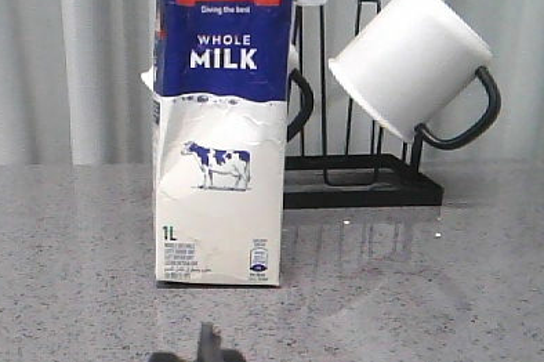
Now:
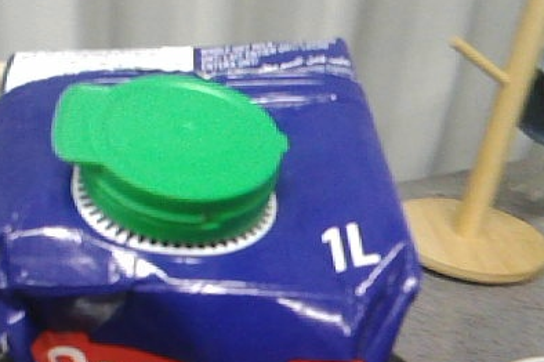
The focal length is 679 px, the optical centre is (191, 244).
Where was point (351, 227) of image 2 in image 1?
out of view
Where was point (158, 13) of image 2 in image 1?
out of view
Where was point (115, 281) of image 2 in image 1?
out of view
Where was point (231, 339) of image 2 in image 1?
out of view
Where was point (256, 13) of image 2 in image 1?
out of view
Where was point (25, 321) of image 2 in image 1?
moved
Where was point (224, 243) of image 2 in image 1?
out of view
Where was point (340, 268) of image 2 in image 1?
out of view
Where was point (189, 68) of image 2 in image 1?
out of view
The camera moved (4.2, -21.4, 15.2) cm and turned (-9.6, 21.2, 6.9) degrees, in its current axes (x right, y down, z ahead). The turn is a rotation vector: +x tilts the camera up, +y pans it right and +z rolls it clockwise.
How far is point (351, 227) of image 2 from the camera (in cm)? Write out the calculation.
Same point in image 1: out of view, so can't triangulate
Depth by eye: about 9.2 cm
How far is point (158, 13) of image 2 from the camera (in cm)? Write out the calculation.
Same point in image 1: out of view, so can't triangulate
Depth by eye: about 54.5 cm
